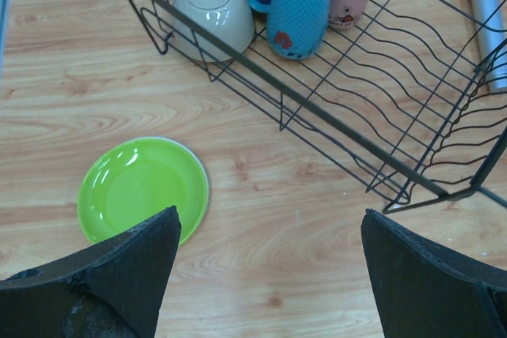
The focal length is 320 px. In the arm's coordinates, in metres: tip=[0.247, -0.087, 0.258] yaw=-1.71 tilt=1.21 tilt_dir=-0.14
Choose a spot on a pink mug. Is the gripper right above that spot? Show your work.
Pink mug: pixel (337, 20)
Where the gripper would land: (264, 256)
Error right in the image ~ 0.097 m
Error up in the image ~ 0.326 m
Image right, in the arm's axes = (cos(yaw), sin(yaw)) = (cos(-1.71), sin(-1.71)) = (-0.139, -0.990)
Image up, in the arm's axes = (-sin(yaw), cos(yaw)) = (0.990, -0.139)
Move = error right * image right + error up * image up = 0.097 * (-0.139, -0.990) + 0.326 * (0.990, -0.139) = (0.309, -0.141) m
New position = tip + move = (0.247, -0.087) + (0.309, -0.141) = (0.556, -0.228) m
Length of the move = sqrt(0.309**2 + (-0.141)**2) = 0.340 m
Lined up (within 0.02 m)? 0.340 >= 0.02, so no
